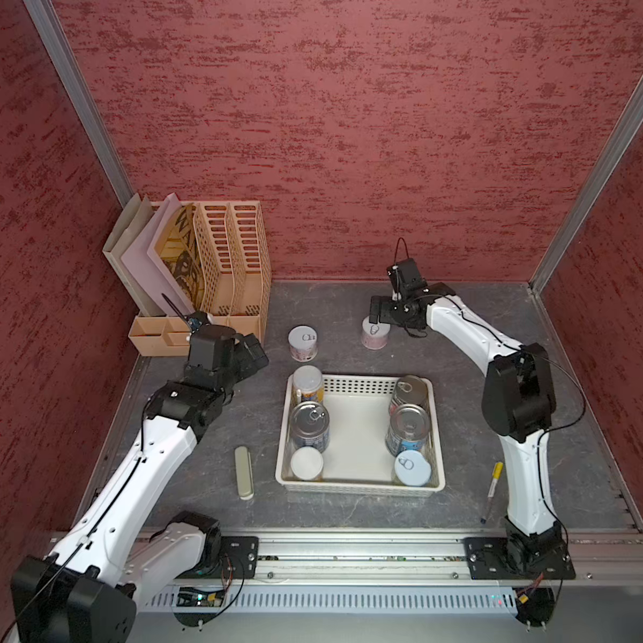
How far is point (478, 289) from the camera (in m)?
1.21
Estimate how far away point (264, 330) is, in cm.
110.8
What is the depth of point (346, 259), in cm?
120.2
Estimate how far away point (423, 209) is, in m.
1.07
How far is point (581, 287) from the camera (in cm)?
106.1
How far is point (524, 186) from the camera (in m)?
1.01
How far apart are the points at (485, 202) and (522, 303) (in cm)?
35.0
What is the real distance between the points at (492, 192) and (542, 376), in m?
0.62
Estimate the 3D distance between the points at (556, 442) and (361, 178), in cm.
79.6
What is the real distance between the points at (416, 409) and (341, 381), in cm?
19.2
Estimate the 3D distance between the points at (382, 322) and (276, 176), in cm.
45.8
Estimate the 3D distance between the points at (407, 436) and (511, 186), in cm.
69.6
